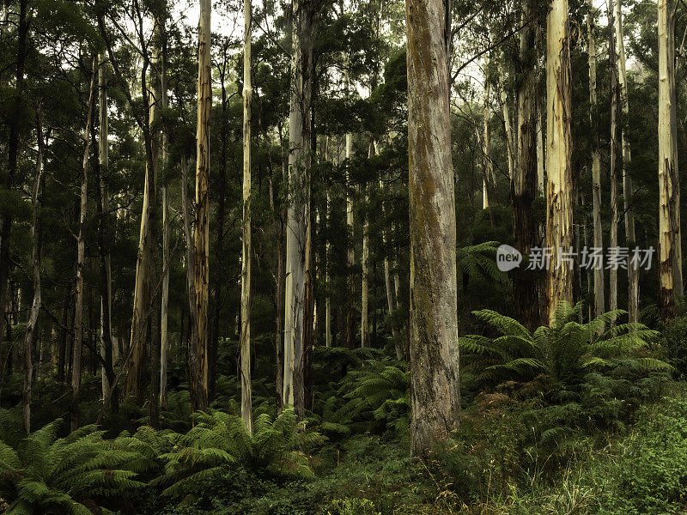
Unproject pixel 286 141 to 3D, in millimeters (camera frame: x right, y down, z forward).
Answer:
(-1186, -2416, 10008)

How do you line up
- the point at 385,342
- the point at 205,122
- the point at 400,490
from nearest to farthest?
the point at 400,490
the point at 205,122
the point at 385,342

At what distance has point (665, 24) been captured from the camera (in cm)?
1420

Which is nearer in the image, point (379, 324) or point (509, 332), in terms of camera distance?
point (509, 332)

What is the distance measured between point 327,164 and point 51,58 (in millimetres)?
6608

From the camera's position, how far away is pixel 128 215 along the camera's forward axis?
20609 mm

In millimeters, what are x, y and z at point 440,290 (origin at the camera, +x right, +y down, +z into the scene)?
(1071, 363, 5297)

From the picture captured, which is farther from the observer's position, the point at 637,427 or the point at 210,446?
the point at 210,446

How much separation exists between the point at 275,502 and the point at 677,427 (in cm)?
390

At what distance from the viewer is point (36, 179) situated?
901 centimetres

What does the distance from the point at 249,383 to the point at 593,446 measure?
6.07 metres

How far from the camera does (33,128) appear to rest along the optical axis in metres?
10.7

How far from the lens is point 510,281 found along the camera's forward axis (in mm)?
13000

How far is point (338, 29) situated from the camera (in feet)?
39.7

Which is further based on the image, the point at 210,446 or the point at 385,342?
the point at 385,342

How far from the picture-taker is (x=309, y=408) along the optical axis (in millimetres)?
10602

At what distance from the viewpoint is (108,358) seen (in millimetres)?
11094

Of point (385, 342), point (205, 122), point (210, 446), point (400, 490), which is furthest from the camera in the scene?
point (385, 342)

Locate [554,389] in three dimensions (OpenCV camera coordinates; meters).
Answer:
(2.60, 1.62, 5.94)

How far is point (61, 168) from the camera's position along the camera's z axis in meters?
17.2

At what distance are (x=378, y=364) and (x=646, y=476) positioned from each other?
8.31m

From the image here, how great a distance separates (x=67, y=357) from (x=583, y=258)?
22778 millimetres

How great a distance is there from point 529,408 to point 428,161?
2965mm
